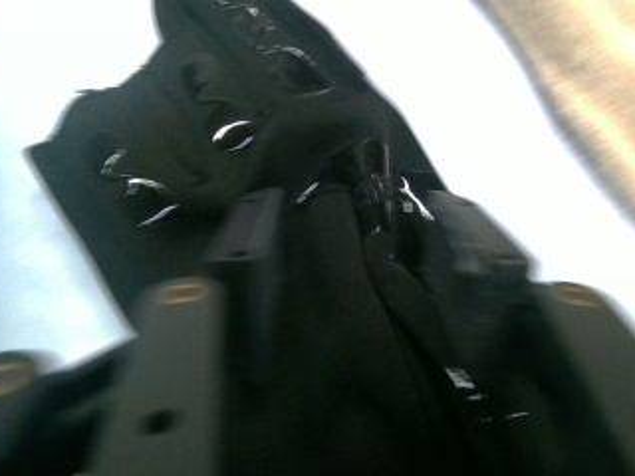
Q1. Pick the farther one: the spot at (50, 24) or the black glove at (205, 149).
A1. The spot at (50, 24)

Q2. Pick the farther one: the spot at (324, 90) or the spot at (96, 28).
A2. The spot at (96, 28)

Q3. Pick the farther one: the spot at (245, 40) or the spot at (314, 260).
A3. The spot at (245, 40)

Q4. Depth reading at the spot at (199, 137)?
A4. 10.9 cm

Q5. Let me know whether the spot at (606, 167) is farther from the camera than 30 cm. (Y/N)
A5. N

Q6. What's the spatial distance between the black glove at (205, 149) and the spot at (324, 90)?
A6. 3.7 cm

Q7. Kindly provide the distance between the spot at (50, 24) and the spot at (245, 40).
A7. 7.5 cm

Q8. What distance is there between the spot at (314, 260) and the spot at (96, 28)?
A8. 11.9 cm

